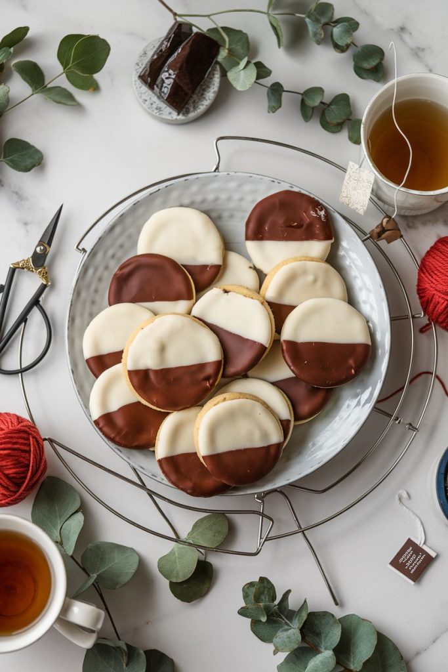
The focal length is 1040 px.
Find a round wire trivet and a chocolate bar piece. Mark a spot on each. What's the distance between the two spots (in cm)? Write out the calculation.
Round wire trivet: pixel (264, 495), depth ~ 81.2 cm
Chocolate bar piece: pixel (186, 71), depth ~ 80.9 cm
Difference in the image plane ~ 33.7 cm
Depth difference = 81.2 - 80.9 = 0.3 cm
Total distance = sqrt(difference in the image plane**2 + depth difference**2) = sqrt(33.7**2 + 0.3**2) = 33.7 cm
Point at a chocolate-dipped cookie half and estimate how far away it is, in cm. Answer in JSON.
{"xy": [172, 361], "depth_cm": 76.6}
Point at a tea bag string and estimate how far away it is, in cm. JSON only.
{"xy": [399, 132], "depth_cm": 81.0}
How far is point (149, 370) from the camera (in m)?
0.763
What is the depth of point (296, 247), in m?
0.792
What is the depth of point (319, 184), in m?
0.842
